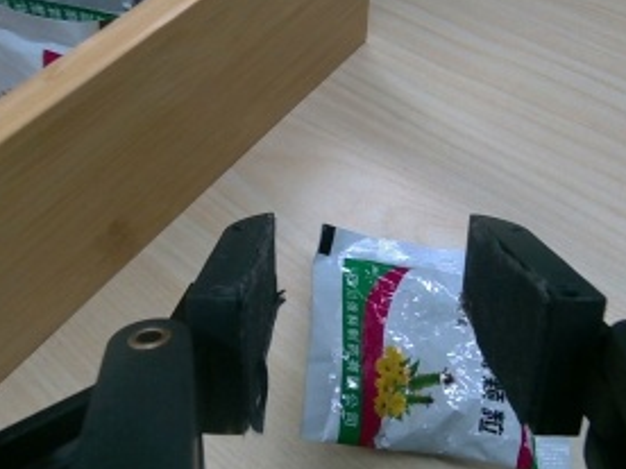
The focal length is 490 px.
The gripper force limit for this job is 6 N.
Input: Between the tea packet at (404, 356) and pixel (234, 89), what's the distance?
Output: 4.2in
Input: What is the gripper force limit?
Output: 6 N
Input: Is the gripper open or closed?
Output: The gripper is open.
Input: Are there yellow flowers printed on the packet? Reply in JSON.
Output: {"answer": "yes"}
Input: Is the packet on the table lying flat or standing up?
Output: Lying flat
